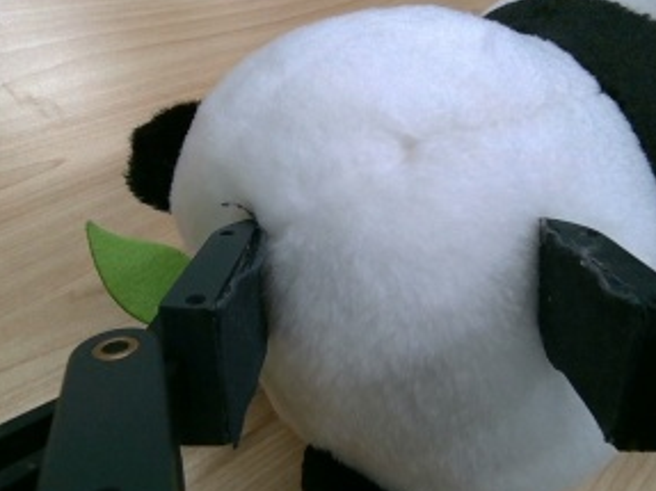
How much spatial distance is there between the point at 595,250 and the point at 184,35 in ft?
0.795

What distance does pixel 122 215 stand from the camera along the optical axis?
0.190 m

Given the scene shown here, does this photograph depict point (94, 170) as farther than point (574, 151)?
Yes

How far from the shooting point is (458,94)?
10.0 centimetres

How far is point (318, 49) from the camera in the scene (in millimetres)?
109

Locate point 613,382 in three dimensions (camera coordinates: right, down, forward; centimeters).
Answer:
(4.2, 2.0, 7.0)

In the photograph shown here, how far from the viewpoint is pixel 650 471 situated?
18.0 centimetres

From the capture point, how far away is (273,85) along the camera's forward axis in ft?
0.355

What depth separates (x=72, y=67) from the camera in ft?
0.749

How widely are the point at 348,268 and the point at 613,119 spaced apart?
67mm

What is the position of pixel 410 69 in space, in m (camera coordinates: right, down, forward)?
(0.017, -0.036, 0.102)

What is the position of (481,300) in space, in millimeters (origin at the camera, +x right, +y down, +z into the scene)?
(29, 10, 91)

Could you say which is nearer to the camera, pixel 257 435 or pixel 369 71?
pixel 369 71

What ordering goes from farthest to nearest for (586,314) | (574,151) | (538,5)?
(538,5), (574,151), (586,314)

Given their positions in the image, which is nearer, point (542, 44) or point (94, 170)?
point (542, 44)

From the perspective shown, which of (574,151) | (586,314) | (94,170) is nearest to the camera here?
(586,314)

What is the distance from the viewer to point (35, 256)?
172mm

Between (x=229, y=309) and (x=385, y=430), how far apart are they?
40 mm

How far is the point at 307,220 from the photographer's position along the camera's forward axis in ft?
0.318

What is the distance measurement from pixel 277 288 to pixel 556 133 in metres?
0.064

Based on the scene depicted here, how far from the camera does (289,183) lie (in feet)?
0.327

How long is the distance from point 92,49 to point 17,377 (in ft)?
0.526

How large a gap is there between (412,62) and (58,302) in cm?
13.5
